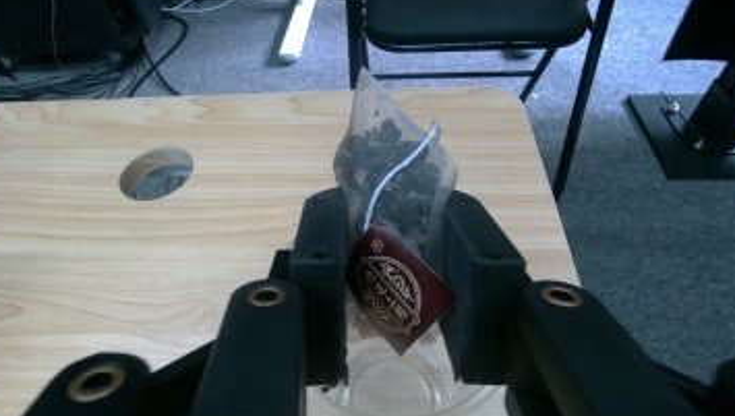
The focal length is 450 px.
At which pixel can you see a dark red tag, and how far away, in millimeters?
(396, 292), 89 millimeters

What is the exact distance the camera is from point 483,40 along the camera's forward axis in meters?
0.72

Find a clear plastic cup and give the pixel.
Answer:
(392, 398)

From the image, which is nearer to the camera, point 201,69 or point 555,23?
point 555,23

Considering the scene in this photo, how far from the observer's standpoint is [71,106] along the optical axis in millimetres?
349

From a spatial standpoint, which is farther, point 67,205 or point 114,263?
point 67,205

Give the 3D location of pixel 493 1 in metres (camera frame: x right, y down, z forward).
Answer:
(0.210, -0.345, 0.758)

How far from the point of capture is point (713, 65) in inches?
52.47

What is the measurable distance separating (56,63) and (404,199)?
1.75 m

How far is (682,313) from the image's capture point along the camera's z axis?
0.86m

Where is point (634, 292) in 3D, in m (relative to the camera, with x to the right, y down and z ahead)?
(0.514, 0.164, 0.893)

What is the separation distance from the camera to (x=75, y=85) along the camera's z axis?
1.42 m

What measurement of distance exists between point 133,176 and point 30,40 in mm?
1372

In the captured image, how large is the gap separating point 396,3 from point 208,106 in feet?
1.77

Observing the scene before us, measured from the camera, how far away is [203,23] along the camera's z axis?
5.519 ft

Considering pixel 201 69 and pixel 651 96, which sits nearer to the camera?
pixel 651 96

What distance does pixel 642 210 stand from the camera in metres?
1.01

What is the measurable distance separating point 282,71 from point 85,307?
1314 mm

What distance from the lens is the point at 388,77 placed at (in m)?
1.34

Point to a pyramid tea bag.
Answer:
(392, 176)
